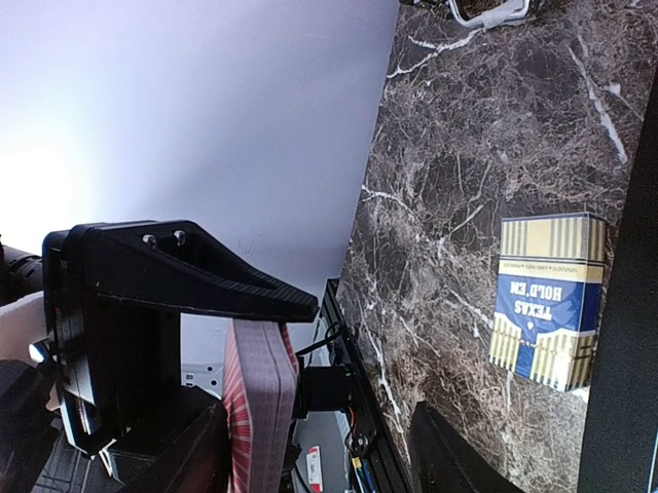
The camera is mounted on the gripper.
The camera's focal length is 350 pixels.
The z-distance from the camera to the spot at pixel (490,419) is 20.6 centimetres.
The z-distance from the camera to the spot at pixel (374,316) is 42.2 centimetres.
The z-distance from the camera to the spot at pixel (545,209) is 18.4 centimetres.
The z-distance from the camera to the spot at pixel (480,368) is 22.8 centimetres.
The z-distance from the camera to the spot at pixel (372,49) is 46.2 centimetres.
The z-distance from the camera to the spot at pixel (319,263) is 60.9 centimetres.
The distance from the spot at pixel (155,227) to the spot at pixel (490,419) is 23.8 centimetres.
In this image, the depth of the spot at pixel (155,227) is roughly 12.9 centimetres.
